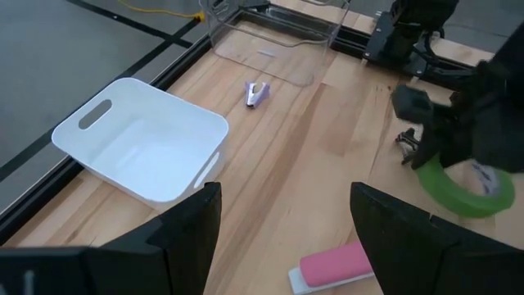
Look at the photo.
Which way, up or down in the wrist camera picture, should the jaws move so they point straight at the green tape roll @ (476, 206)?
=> down
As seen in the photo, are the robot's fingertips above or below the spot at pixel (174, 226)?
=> above
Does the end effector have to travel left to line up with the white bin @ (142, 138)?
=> yes
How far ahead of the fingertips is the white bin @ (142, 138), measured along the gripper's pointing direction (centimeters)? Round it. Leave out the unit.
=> 31
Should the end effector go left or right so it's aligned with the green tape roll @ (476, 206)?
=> right
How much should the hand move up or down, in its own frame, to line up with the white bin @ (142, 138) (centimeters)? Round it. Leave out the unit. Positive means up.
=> -7
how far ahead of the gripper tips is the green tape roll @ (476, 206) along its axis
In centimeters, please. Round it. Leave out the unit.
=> 20
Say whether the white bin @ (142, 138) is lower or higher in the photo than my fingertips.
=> higher
